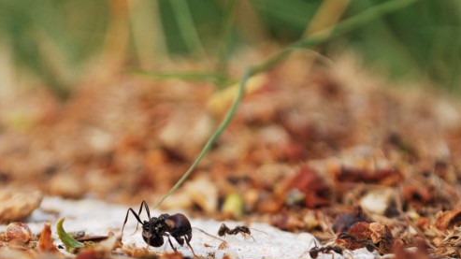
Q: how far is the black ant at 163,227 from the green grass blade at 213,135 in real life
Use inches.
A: approx 0.5 inches
